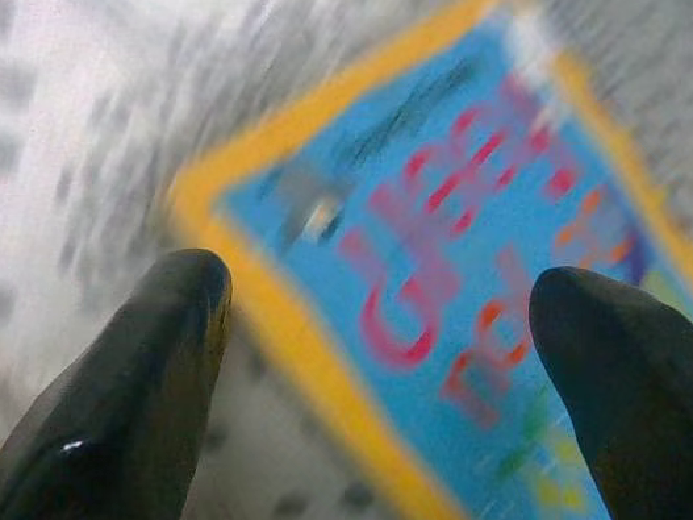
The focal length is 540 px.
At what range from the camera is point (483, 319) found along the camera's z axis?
0.145 m

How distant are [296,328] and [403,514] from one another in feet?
0.168

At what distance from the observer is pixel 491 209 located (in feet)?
0.507

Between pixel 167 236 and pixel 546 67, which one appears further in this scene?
pixel 546 67

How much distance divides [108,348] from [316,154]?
8.2 cm

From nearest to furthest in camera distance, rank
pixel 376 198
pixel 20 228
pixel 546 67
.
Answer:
pixel 20 228
pixel 376 198
pixel 546 67

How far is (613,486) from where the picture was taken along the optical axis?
0.075 m

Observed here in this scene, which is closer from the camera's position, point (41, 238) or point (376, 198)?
point (41, 238)

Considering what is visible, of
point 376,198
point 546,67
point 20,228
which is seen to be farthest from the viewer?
point 546,67

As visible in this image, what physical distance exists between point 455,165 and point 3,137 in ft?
0.364

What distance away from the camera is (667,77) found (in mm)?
219

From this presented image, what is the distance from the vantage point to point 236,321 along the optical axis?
0.120m

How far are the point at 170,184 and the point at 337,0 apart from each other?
75 mm

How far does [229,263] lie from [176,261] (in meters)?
0.028

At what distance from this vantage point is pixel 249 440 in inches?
4.66

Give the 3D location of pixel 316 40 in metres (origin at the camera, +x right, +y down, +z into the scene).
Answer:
(-0.008, -0.060, 0.146)

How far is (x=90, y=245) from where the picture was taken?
0.113 metres

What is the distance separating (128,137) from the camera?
120mm

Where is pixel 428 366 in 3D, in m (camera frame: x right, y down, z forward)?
(0.020, 0.027, 0.135)

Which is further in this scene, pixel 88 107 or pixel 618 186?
pixel 618 186

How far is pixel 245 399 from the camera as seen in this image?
11.9 cm

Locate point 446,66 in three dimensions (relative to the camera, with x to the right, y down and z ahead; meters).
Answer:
(0.030, -0.059, 0.161)

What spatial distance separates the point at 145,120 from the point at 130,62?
0.015 metres
